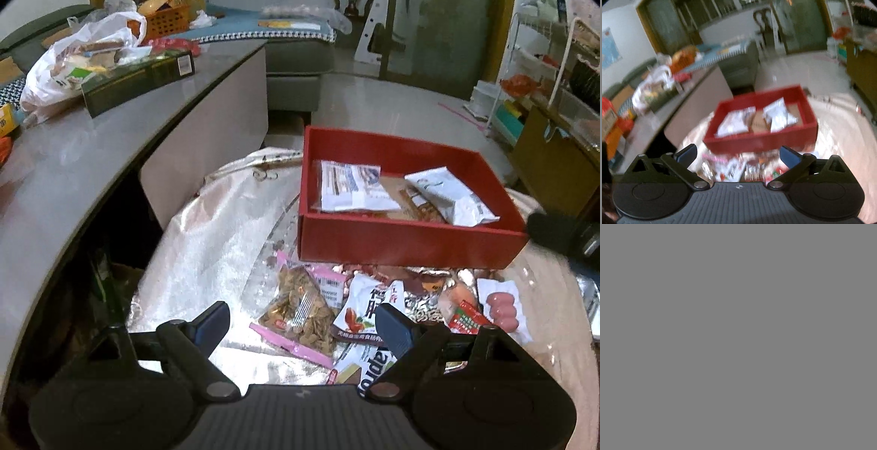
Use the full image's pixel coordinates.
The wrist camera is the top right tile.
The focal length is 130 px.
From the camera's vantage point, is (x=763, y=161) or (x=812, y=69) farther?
(x=812, y=69)

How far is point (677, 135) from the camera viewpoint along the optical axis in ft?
1.456

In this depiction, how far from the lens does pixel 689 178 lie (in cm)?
6.1

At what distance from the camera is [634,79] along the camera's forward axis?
1.274 m

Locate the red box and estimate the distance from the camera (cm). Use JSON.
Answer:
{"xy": [760, 143], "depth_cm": 29.2}

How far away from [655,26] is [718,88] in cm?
245.0

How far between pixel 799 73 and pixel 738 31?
2265 mm

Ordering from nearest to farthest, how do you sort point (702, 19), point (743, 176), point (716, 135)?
point (743, 176), point (716, 135), point (702, 19)

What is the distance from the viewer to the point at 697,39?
2.785m

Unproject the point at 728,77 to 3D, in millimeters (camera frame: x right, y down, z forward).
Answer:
(-83, -300, 961)

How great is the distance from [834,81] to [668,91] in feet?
3.839

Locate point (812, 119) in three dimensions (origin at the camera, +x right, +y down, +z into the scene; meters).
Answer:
(0.167, 0.007, 0.257)

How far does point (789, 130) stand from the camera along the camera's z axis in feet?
0.834

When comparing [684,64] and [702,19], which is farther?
[702,19]

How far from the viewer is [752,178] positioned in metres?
0.266

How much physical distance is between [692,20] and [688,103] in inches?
134.33

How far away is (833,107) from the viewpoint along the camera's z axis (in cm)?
32.5

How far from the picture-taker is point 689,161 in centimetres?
10.8
